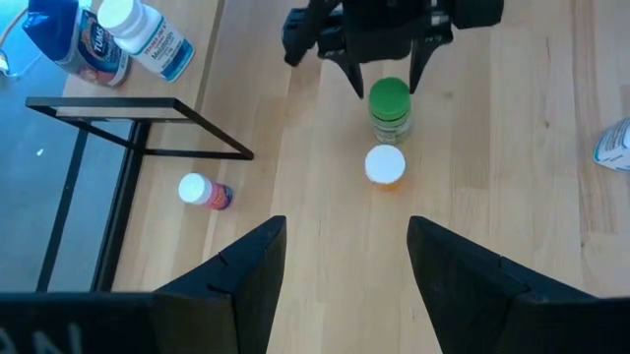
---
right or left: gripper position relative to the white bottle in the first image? Right.
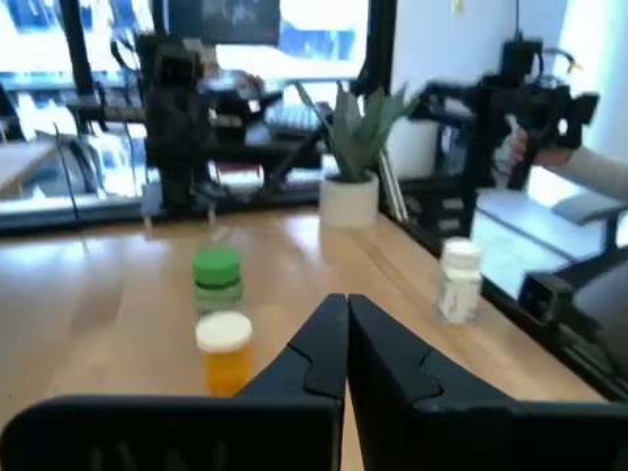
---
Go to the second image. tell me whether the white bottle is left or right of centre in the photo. Right.
